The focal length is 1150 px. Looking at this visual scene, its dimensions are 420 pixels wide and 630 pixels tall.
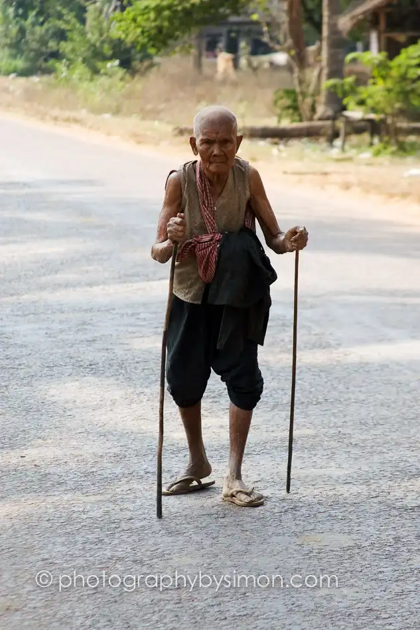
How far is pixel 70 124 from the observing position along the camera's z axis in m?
34.9

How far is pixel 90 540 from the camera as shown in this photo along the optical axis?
13.8ft

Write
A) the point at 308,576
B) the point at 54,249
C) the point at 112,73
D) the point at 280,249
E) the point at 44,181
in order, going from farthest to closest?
the point at 112,73
the point at 44,181
the point at 54,249
the point at 280,249
the point at 308,576

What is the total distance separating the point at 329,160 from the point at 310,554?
19.5m

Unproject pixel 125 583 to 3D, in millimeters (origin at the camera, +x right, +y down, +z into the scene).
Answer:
(-281, 891, 3809)

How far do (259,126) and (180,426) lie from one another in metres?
22.0

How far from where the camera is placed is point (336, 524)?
4.38 metres

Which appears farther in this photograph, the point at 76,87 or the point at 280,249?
the point at 76,87

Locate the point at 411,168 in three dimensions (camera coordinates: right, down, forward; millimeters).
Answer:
(3705, -2696, 21203)

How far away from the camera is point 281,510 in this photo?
179 inches

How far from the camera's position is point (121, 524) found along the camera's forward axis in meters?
4.37

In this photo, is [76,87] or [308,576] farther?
[76,87]

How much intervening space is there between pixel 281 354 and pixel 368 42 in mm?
45108

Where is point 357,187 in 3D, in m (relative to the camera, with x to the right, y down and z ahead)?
(2.36, -2.04, 18.38)

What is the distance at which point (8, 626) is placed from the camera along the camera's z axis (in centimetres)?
349

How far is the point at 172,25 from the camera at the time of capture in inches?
1160

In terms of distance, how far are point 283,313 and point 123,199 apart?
26.3 ft

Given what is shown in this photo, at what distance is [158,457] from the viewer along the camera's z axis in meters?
4.39

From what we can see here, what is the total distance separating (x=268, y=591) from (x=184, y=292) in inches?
51.2

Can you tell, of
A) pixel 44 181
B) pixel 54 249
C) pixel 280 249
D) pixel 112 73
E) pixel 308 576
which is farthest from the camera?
pixel 112 73

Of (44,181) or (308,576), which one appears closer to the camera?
(308,576)

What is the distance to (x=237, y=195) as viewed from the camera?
4520mm

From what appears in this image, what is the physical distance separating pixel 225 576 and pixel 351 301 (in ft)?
18.3
